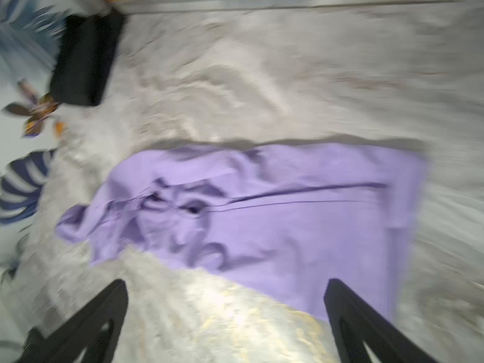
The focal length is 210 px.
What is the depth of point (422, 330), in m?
0.211
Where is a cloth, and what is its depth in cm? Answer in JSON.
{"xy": [284, 218], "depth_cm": 27.9}
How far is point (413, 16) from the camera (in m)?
0.252
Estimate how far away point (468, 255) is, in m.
0.205
